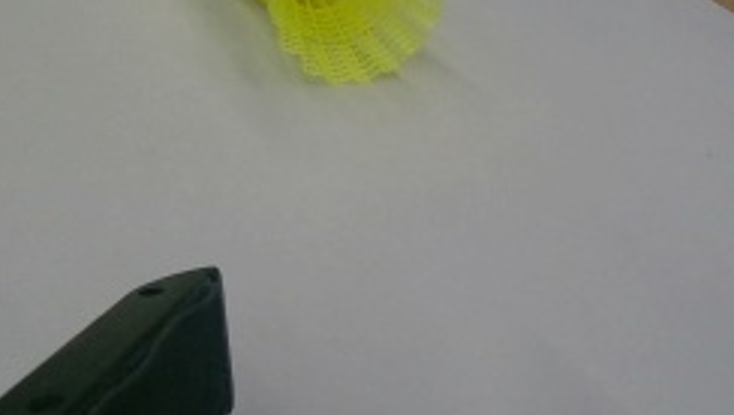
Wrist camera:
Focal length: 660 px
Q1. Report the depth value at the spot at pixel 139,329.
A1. ~0.079 m

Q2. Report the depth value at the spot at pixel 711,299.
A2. ~0.194 m

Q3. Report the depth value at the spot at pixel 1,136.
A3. ~0.187 m

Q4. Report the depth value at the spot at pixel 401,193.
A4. ~0.201 m

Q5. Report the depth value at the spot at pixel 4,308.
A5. ~0.149 m

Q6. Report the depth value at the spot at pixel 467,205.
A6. ~0.203 m

